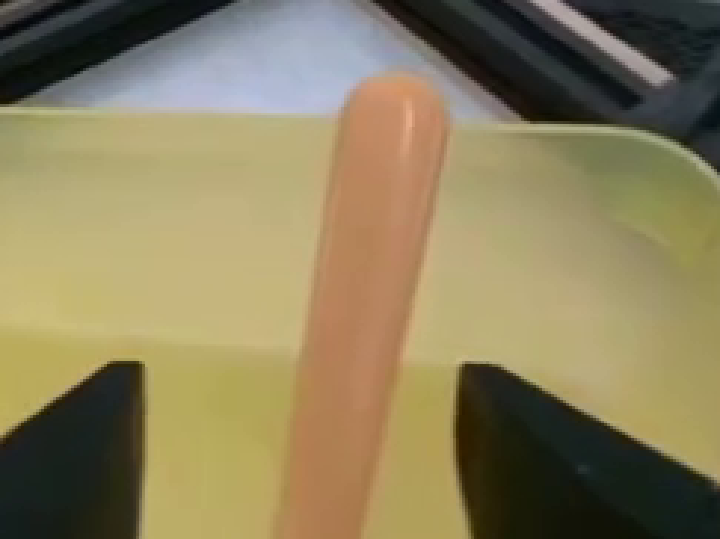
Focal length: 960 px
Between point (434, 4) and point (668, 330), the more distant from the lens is point (434, 4).
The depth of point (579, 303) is 205 mm.
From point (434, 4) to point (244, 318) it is 124 mm.
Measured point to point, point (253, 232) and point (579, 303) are 72 mm apart.
